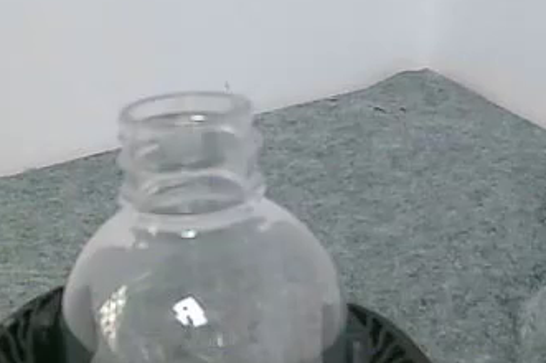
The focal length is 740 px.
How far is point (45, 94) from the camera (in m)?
0.53
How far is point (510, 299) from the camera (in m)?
0.40
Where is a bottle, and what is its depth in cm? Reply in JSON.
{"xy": [205, 317], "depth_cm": 11.1}
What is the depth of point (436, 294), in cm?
40.1
